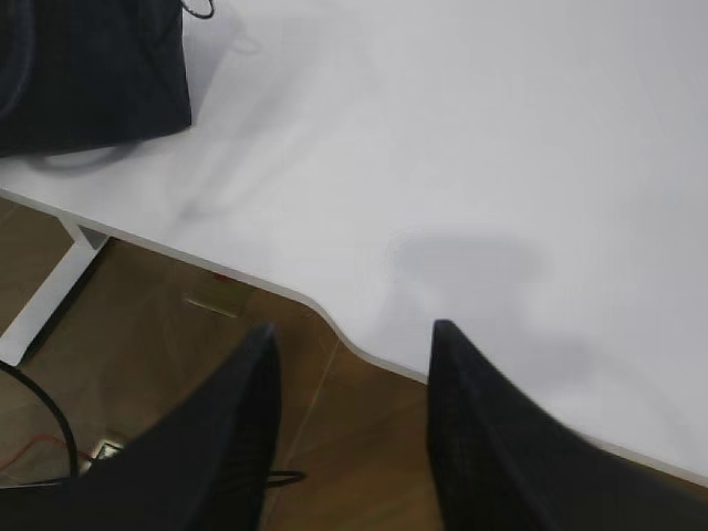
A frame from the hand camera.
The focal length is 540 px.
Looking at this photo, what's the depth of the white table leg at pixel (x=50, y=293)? 45.3 inches
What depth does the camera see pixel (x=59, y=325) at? 45.1 inches
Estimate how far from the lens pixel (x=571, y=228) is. 14.9 inches
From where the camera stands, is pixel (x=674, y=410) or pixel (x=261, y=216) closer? pixel (x=674, y=410)
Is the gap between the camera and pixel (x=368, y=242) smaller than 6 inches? nope
